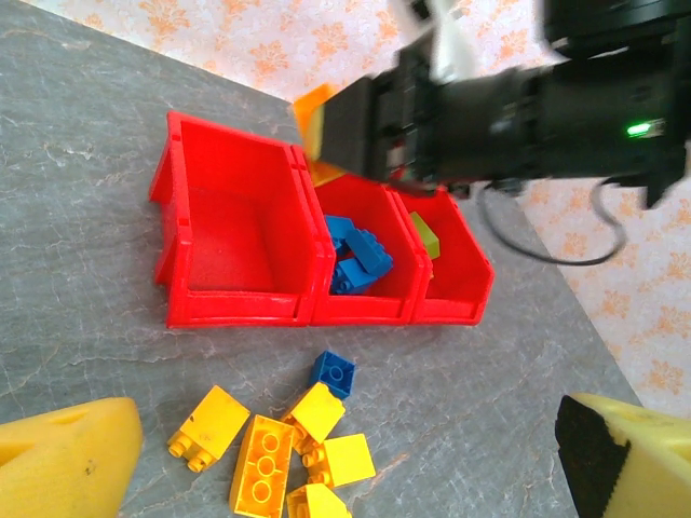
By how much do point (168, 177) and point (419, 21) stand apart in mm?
242

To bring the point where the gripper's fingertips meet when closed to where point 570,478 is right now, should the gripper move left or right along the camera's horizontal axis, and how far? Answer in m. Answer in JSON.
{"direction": "right", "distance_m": 0.047}

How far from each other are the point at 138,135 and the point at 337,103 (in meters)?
0.273

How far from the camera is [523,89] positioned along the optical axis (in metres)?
0.201

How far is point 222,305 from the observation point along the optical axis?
322mm

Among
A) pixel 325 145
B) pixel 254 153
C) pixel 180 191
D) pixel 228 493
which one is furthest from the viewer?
pixel 254 153

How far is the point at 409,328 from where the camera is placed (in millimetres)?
486

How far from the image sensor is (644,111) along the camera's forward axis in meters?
0.174

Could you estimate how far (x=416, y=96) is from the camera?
0.216m

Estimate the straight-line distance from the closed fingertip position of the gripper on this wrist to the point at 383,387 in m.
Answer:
0.335

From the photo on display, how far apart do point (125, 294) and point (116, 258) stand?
0.034 m

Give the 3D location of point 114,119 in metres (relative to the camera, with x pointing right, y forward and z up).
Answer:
(-0.230, 0.431, 0.144)

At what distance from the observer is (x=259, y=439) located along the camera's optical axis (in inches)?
11.79

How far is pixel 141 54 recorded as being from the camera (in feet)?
1.697

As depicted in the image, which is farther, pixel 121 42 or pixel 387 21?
pixel 387 21

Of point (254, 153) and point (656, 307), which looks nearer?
point (254, 153)

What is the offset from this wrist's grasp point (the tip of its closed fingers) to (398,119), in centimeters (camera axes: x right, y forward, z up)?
(2.9, 12.1, 10.6)

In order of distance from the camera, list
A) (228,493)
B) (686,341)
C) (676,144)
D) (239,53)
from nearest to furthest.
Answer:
1. (676,144)
2. (228,493)
3. (239,53)
4. (686,341)

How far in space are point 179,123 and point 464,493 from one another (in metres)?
0.418

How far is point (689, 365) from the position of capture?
670 millimetres

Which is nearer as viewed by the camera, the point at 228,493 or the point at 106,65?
the point at 228,493

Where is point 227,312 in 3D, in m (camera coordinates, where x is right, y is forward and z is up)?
(-0.087, 0.326, -0.040)

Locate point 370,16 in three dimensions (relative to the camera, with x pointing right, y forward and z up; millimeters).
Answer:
(44, 600, 347)

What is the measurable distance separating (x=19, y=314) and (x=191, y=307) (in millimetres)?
110

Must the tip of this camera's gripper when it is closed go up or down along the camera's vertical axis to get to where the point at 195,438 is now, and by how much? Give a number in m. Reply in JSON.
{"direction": "down", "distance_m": 0.078}

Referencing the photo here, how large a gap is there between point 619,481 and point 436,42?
22.9 cm

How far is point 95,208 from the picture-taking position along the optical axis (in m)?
0.358
